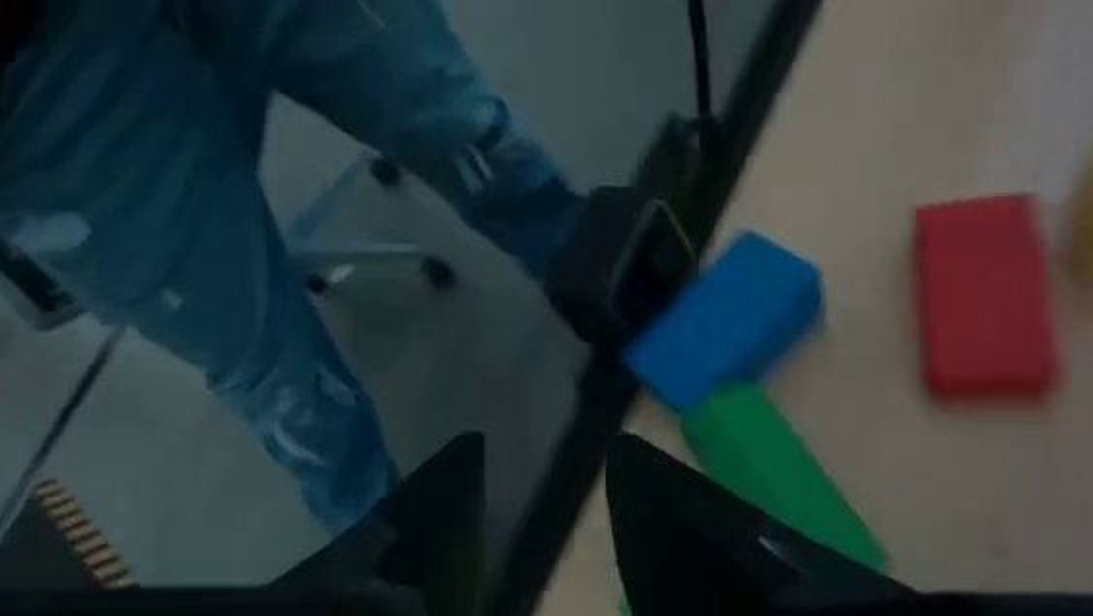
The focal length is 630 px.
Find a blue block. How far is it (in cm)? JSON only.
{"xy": [725, 321], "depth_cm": 20.0}
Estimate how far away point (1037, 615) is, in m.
0.036
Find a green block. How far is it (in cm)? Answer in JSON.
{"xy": [783, 477], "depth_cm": 17.4}
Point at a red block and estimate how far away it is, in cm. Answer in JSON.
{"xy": [985, 292], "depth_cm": 18.3}
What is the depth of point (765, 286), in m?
0.199
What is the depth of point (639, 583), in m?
0.089
